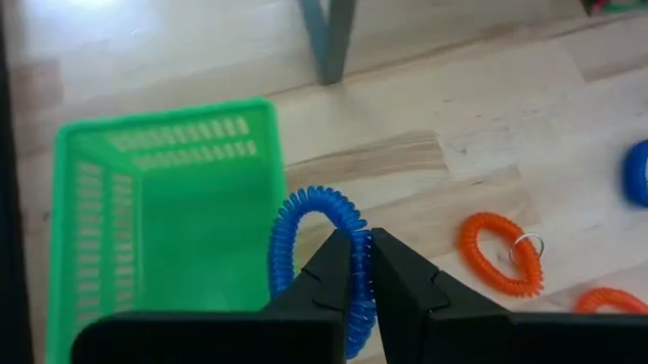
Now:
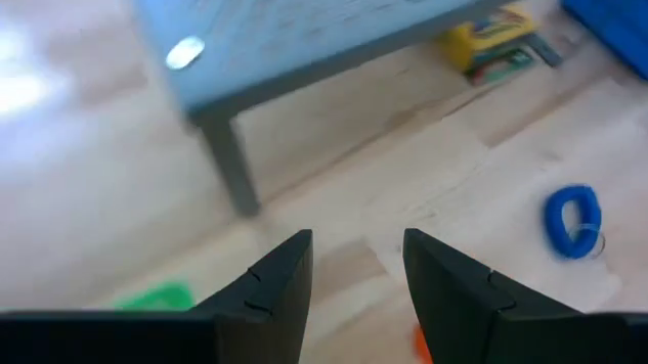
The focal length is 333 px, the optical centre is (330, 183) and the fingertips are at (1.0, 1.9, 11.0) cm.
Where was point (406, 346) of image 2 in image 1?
[448, 236]
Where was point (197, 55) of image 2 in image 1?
out of view
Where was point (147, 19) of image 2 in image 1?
out of view
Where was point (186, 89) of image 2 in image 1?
out of view
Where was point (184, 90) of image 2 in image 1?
out of view
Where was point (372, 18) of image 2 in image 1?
out of view
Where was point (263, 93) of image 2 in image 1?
out of view
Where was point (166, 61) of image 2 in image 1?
out of view
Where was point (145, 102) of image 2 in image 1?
out of view
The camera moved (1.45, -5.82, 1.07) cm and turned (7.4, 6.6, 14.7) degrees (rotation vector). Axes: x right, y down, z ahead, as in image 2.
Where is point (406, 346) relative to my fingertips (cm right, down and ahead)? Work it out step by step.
Same point in image 1: (448, 236)
Lens distortion: small
Without the rotation = (448, 236) rotated by (-7.4, -6.6, -14.7) degrees = (424, 251)
Disparity in y = 251 - 346 = -95 px
Pixels from centre = 251 - 183 = 68 px
Depth = (focal length · move down - pixels from centre · move ahead) / disparity = (333 · (-5.82) - 68 · 1.07) / (-95) = (-1938.06 - 72.76) / (-95) = -2010.82 / (-95) = 21.2 cm
Right of the camera = (x - centre x) · depth / focal length = (406 - 330) · 21.2 / 333 = 4.8 cm
Down from the camera = (y - centre y) · depth / focal length = (346 - 183) · 21.2 / 333 = 10.4 cm
From the fingertips = (right, down, depth) - fingertips = (4.8, 10.4, 21.2) - (1.0, 1.9, 11.0) = (3.8, 8.5, 10.2) cm
Between the fingers? no
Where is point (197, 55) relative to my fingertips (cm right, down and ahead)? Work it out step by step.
Same point in image 1: out of view, so can't triangulate
Estimated depth ≈ 11.7 cm
Right of the camera = (x - centre x) · depth / focal length = (197 - 330) · 11.7 / 333 = -4.7 cm
Down from the camera = (y - centre y) · depth / focal length = (55 - 183) · 11.7 / 333 = -4.5 cm
From the fingertips = (right, down, depth) - fingertips = (-4.7, -4.5, 11.7) - (1.0, 1.9, 11.0) = (-5.7, -6.4, 0.7) cm
Between the fingers? no
